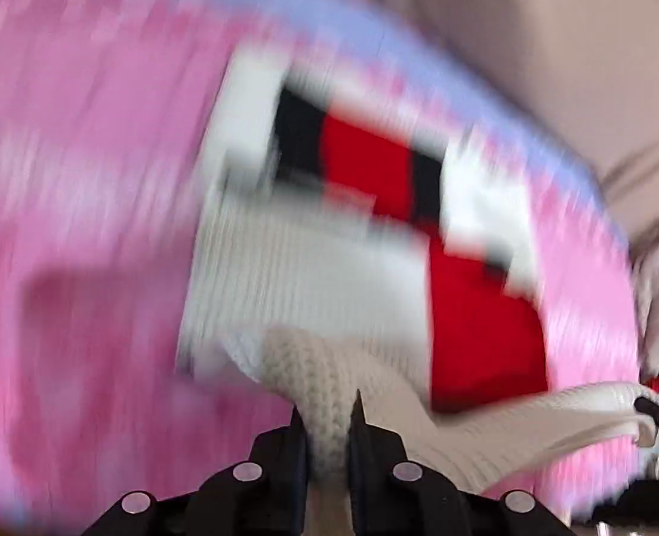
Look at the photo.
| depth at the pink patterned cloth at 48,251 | 20.4 cm. |
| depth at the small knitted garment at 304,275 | 29.4 cm. |
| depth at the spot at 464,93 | 58.5 cm. |
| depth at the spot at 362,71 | 45.1 cm. |
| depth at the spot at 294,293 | 28.3 cm. |
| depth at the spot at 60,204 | 21.8 cm. |
